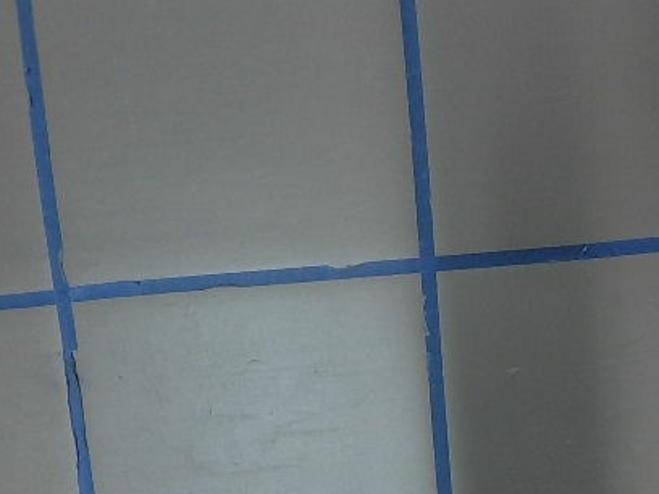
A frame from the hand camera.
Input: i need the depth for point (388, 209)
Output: ~47.8 cm
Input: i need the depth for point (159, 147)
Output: ~49.2 cm
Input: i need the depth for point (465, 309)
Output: ~47.7 cm
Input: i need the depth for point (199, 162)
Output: ~48.9 cm
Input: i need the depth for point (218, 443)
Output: ~49.9 cm
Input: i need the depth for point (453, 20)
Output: ~46.8 cm
